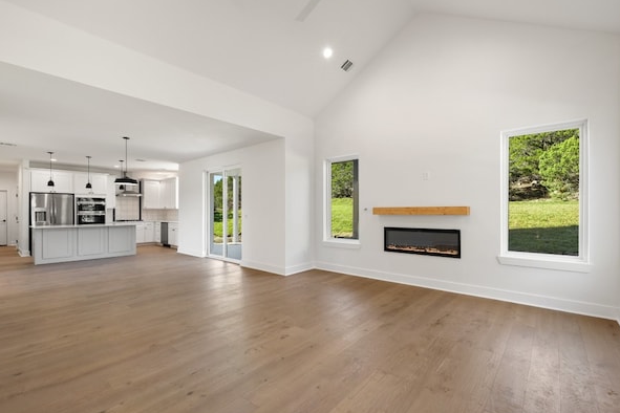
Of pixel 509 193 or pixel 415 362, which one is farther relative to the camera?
pixel 509 193

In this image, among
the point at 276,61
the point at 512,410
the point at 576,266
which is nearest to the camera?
the point at 512,410

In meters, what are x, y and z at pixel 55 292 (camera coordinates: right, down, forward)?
(-3.77, 1.28, 4.26)

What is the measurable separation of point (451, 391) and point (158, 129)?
5269 mm

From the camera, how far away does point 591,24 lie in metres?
3.18

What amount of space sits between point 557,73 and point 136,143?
701 cm

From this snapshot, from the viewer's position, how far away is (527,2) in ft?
10.8

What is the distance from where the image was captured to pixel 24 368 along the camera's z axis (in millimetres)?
2201

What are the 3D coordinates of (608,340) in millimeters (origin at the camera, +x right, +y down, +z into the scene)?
(2776, 1243, 2651)

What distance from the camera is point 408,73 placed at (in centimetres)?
473

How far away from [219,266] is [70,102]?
3.84 m

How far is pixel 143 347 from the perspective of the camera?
2540 mm

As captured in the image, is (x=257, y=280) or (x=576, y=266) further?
(x=257, y=280)

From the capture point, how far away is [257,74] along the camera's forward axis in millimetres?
4450

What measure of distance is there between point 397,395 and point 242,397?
100cm

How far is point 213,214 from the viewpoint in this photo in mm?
7631

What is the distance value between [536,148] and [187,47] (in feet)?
15.2

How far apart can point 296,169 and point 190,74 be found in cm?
240

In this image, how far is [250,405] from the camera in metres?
1.76

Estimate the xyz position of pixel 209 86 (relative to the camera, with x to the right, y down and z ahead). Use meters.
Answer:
(-1.46, -1.74, 4.23)

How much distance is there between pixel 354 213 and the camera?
5509 mm

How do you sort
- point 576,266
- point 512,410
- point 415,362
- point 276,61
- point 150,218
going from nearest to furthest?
point 512,410 < point 415,362 < point 576,266 < point 276,61 < point 150,218

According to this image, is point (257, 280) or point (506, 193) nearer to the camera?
point (506, 193)
